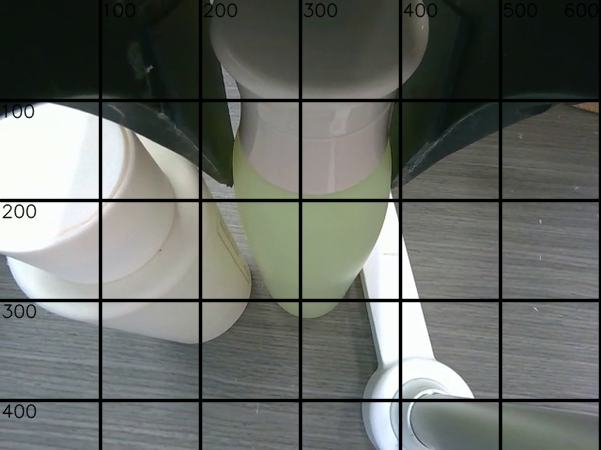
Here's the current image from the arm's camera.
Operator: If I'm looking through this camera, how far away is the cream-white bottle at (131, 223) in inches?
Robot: Around 3.9 inches
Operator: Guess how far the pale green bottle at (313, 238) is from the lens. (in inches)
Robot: Around 5.0 inches
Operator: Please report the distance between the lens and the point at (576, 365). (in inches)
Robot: Around 8.7 inches
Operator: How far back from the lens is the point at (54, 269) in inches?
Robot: Around 3.8 inches
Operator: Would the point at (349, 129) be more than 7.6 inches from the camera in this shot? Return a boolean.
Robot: False
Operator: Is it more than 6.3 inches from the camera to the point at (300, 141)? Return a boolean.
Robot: False
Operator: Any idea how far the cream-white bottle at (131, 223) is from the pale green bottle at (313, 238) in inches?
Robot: Around 2.3 inches
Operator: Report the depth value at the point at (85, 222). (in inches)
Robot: Around 3.4 inches
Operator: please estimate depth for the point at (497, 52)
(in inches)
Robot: Around 2.6 inches
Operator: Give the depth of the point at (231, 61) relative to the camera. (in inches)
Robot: Around 3.2 inches
